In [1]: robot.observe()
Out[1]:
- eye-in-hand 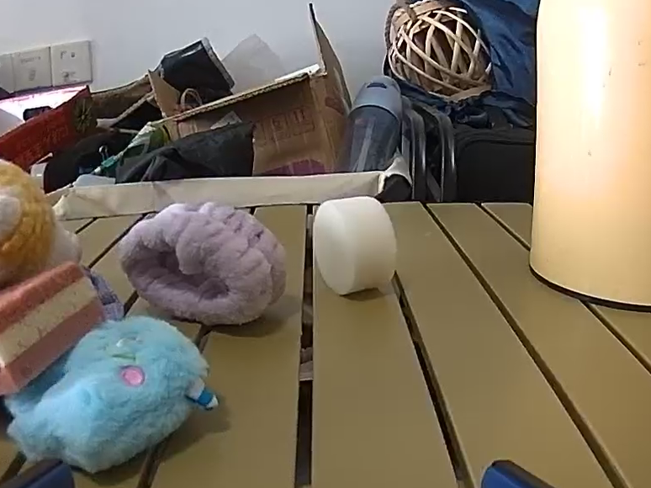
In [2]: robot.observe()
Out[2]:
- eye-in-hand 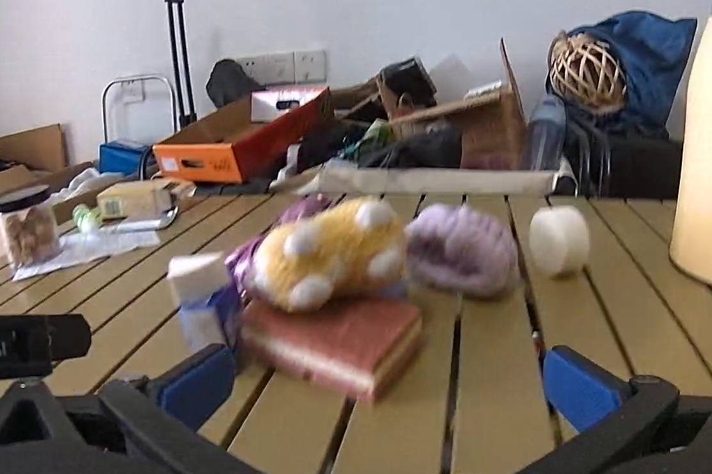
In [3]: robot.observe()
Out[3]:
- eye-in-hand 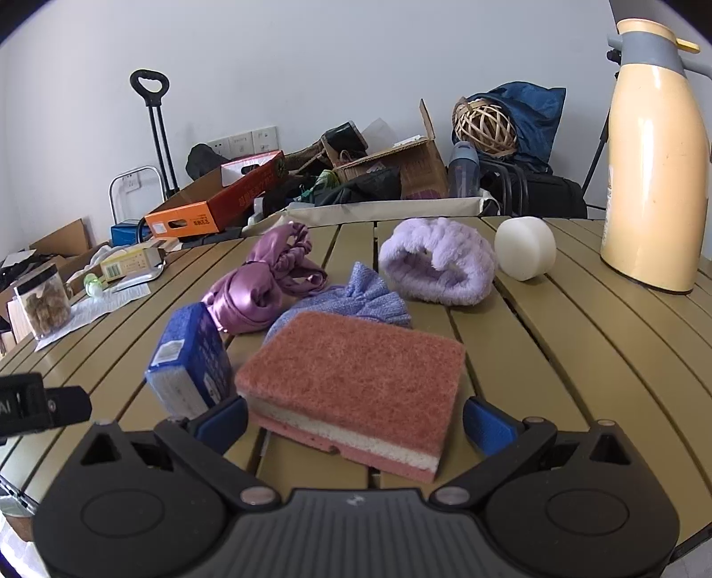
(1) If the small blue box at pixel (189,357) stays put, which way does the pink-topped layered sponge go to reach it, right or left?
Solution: Left.
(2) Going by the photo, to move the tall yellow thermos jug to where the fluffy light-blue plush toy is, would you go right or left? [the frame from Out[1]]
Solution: Left.
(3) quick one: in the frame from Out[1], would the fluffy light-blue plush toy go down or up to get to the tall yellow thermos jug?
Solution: Up.
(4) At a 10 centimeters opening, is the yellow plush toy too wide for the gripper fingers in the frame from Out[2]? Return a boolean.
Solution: False
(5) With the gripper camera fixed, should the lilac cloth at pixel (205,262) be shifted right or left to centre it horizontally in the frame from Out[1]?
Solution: Right.
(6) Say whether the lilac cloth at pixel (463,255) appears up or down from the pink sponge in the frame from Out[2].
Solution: Up.
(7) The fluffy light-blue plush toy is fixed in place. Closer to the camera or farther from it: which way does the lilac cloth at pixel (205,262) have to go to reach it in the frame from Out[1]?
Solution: Closer.
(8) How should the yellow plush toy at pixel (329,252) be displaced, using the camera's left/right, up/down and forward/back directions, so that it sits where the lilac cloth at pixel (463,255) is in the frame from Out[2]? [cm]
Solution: Right by 9.6 centimeters, down by 0.6 centimeters, forward by 9.2 centimeters.
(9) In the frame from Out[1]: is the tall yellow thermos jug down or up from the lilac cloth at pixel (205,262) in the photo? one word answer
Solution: Up.
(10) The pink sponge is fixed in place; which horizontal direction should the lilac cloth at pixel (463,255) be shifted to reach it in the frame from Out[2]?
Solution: Left.
